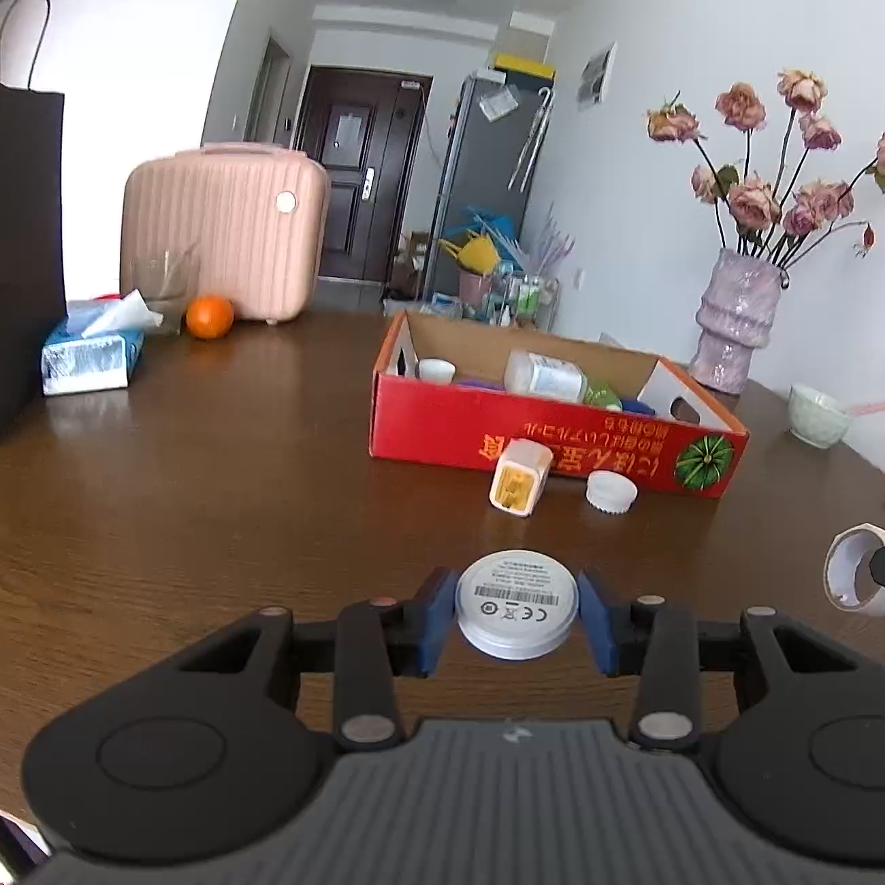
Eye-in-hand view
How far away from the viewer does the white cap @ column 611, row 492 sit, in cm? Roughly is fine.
39 cm

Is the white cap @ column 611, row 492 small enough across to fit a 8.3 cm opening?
yes

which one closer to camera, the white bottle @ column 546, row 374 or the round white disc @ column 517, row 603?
the round white disc

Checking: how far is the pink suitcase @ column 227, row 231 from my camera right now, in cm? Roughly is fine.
55 cm

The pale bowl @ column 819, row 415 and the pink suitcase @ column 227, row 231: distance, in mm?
873 mm

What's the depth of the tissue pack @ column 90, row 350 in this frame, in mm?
357 mm

